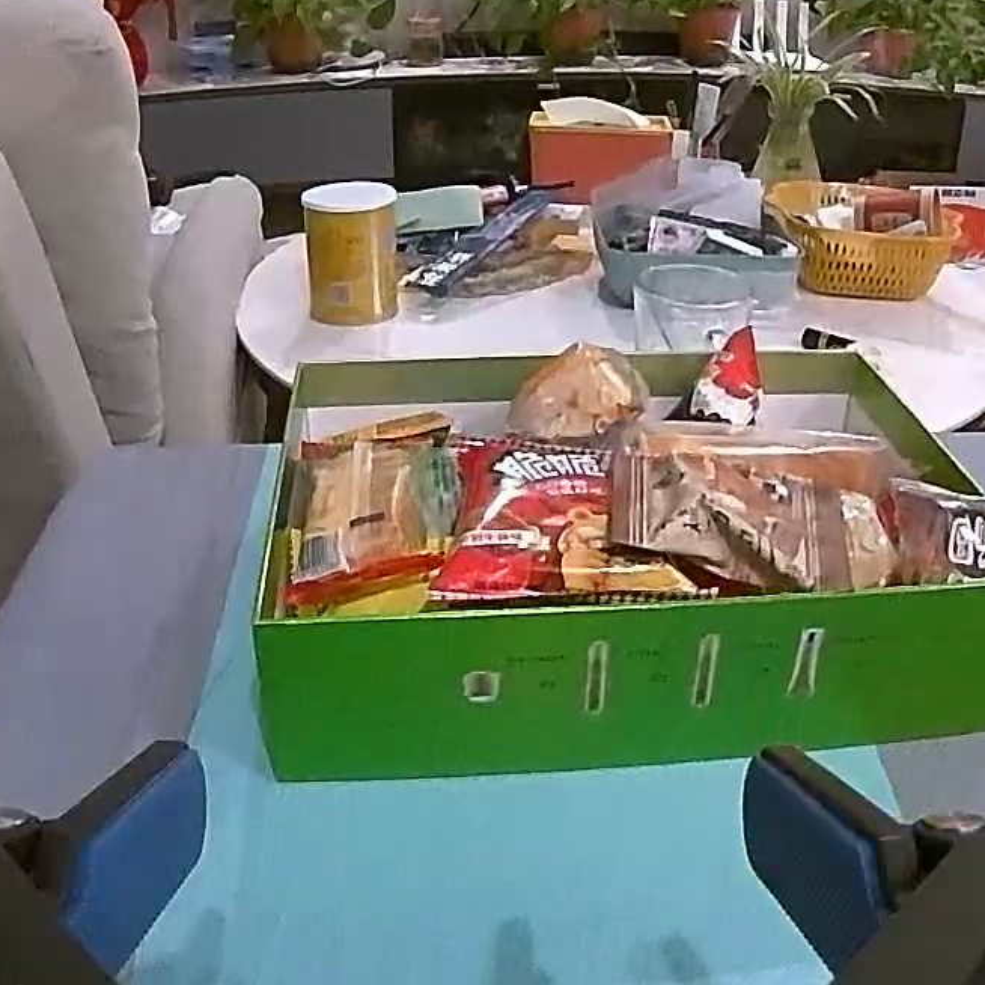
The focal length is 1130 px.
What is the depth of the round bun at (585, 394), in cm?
47.3
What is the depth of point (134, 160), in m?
0.650
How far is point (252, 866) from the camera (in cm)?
35.1
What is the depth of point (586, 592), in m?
0.370
